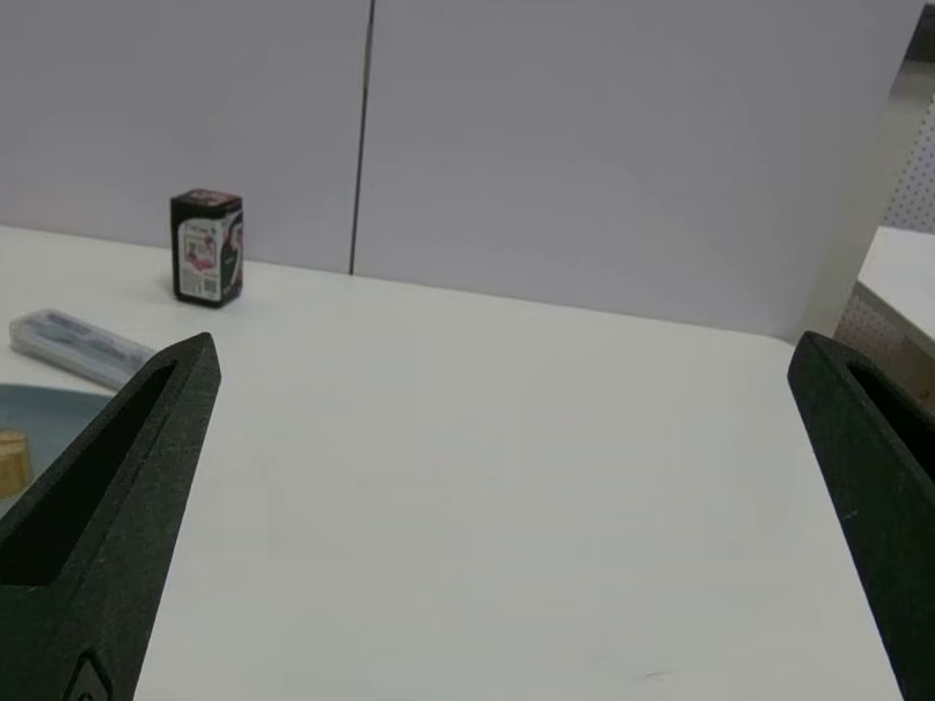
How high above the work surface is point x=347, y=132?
~12.2 cm
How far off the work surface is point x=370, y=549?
~0.0 cm
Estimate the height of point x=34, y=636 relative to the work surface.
~19.0 cm
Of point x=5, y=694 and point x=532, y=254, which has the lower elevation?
point x=532, y=254
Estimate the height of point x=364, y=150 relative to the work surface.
~11.0 cm
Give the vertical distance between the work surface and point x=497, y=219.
~6.9 cm
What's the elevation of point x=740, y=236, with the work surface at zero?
~8.5 cm
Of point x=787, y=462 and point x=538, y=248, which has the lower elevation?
point x=787, y=462
